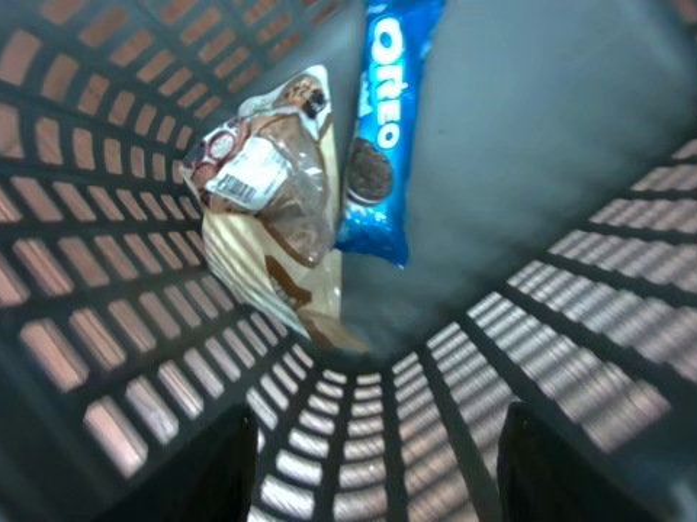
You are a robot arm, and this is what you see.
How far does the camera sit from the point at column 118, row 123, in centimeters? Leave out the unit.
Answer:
27.3
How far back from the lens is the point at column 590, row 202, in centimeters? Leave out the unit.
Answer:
33.9
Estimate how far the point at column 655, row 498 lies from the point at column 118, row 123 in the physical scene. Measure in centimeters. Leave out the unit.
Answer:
29.9
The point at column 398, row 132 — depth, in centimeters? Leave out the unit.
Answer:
32.5
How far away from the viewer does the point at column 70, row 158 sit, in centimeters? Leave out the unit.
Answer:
24.9
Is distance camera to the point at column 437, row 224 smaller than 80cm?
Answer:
Yes.
